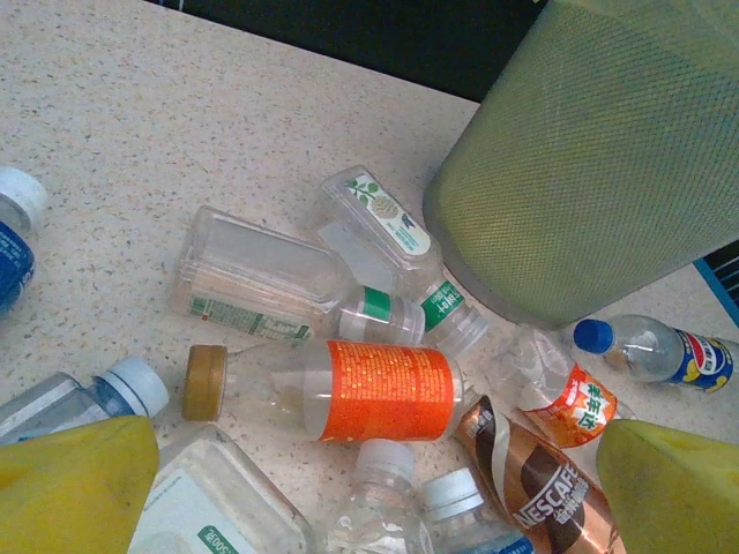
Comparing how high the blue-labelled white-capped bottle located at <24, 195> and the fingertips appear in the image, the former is higher.
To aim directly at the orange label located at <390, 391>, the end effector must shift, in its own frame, down.
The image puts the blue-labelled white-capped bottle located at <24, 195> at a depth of 9.2 inches.
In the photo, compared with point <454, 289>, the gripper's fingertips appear lower.
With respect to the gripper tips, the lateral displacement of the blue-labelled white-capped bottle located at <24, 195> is 7.3 inches to the left.
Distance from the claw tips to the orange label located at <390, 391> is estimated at 6.3 inches.
